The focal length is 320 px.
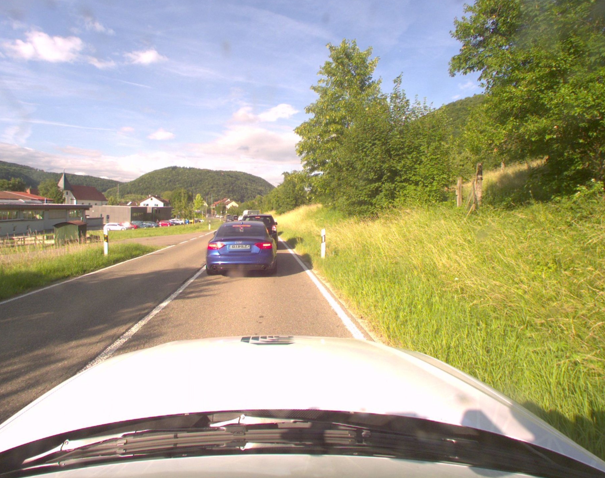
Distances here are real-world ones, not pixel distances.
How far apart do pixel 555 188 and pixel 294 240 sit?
10.4m

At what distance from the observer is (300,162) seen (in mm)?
26418

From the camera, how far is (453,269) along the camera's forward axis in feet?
18.9

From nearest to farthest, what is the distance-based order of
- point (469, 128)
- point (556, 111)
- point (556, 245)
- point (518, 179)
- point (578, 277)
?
point (578, 277) → point (556, 245) → point (556, 111) → point (469, 128) → point (518, 179)

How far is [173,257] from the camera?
11484 mm

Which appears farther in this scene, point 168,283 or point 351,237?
point 351,237

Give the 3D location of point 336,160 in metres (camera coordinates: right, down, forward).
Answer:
(2.26, -5.55, 23.24)

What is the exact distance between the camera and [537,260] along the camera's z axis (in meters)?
6.06

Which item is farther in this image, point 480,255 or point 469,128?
point 469,128

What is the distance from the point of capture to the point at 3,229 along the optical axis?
144ft

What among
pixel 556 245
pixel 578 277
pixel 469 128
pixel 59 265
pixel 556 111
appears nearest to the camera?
pixel 578 277

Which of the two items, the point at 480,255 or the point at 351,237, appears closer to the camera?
the point at 480,255

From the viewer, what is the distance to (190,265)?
962 cm

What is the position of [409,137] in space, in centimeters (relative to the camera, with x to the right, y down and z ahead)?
(536, -515, 1692)

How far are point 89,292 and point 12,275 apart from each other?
2185 millimetres

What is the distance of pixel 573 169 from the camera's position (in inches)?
324

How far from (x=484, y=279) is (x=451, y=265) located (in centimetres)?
93

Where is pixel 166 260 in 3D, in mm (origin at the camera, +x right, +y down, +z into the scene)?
(-4692, 720, 10597)

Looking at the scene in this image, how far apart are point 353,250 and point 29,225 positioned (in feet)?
201

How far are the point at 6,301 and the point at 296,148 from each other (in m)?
23.6

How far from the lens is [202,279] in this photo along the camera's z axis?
759 cm

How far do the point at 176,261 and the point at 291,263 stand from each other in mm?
3857

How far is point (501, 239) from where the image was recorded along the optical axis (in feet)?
24.6
